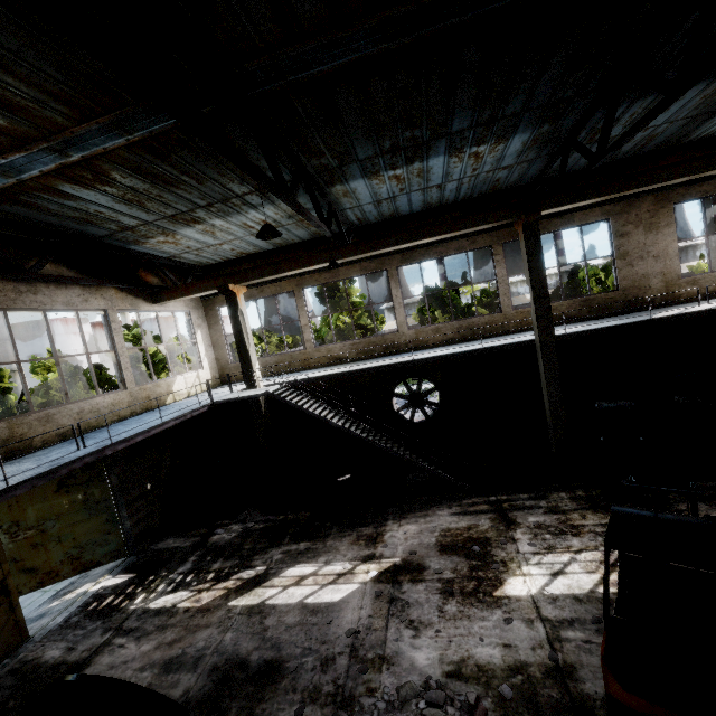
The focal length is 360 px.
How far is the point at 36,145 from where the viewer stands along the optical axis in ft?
20.5

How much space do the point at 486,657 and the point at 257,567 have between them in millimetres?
5789

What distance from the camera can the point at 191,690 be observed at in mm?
6129

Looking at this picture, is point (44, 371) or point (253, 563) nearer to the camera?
point (253, 563)

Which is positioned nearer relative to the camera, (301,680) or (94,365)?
(301,680)

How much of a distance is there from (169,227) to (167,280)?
3915 millimetres

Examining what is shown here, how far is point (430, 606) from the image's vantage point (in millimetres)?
6895

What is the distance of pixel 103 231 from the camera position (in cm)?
1030

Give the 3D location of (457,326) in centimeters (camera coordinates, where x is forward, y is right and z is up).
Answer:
(1435, 397, 128)

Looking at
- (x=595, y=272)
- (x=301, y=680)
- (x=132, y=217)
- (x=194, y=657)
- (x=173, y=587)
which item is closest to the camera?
(x=301, y=680)

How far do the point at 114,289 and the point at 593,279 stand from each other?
30.4 meters

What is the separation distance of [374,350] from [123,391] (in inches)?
357

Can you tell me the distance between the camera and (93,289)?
11023 millimetres

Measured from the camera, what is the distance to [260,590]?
831 centimetres

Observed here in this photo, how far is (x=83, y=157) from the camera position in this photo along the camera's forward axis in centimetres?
683

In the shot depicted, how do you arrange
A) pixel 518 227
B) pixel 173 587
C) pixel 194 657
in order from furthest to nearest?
pixel 518 227 > pixel 173 587 > pixel 194 657

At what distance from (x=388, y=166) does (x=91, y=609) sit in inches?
536

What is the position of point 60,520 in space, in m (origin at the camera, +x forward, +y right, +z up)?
(10.28, -8.53, -4.67)

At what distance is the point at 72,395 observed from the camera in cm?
3297

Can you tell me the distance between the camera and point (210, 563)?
977 cm

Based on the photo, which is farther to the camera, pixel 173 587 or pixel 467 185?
pixel 467 185

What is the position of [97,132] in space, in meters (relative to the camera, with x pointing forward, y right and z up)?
(6.23, -4.53, 3.92)

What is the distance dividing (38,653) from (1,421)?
510cm
